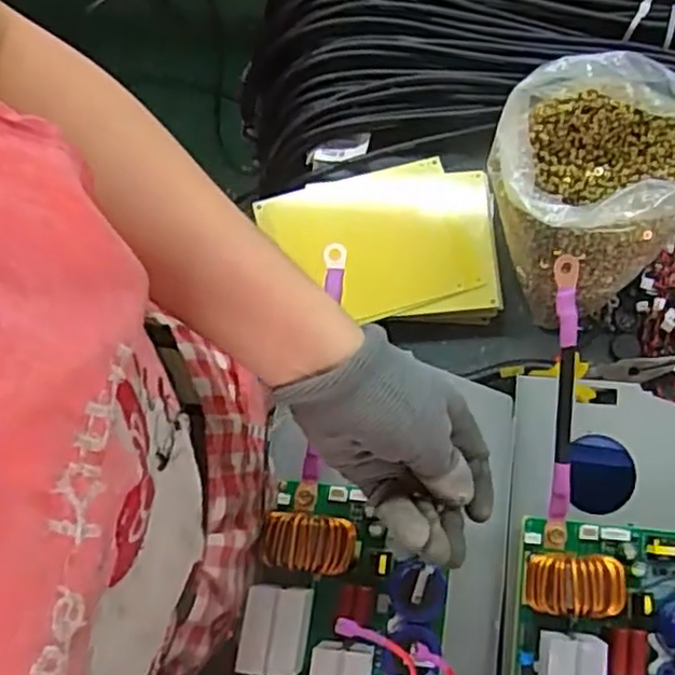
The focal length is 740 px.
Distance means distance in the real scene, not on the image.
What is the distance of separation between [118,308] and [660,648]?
399 millimetres

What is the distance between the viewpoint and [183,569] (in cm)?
32.8

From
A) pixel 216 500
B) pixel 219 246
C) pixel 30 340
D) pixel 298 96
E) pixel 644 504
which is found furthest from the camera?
pixel 298 96

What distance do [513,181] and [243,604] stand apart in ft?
1.07

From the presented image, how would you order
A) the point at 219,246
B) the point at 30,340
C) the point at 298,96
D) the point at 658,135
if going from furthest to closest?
the point at 298,96 > the point at 658,135 > the point at 219,246 > the point at 30,340

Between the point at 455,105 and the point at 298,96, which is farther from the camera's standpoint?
the point at 298,96

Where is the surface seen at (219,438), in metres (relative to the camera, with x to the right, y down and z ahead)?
(-0.062, 0.054, 0.418)

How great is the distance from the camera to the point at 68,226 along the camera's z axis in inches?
8.66

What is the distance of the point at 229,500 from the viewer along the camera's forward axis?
0.42m

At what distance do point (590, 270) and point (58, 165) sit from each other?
42.6 centimetres

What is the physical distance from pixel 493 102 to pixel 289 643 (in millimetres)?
460

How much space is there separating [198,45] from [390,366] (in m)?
1.36

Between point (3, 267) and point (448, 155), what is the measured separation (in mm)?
510

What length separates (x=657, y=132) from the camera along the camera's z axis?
1.752ft

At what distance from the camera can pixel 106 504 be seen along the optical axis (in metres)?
0.24

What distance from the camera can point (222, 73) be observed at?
1559 millimetres

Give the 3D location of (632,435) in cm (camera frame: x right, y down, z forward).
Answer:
(20.7, 6.8, 49.4)

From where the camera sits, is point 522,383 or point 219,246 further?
point 522,383

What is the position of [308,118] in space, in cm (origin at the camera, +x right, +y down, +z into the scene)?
(-2.4, -20.2, 67.9)

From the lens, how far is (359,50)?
67.3 centimetres

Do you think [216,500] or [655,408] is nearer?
[216,500]

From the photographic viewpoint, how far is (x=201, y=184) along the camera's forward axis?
1.191 feet

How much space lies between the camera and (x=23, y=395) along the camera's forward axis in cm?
20.3
